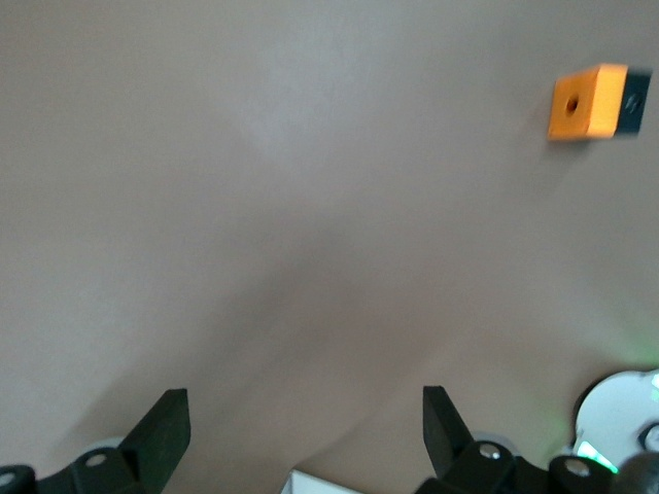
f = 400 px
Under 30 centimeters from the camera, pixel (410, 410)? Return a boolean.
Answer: false
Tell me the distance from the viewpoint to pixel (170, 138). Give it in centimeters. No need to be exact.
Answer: 47 centimeters
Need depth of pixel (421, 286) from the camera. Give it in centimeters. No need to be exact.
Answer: 55 centimeters
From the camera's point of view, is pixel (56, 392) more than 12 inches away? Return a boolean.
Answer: true
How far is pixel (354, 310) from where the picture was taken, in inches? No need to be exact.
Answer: 21 inches
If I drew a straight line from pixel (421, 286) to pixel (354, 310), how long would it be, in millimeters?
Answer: 97 millimeters
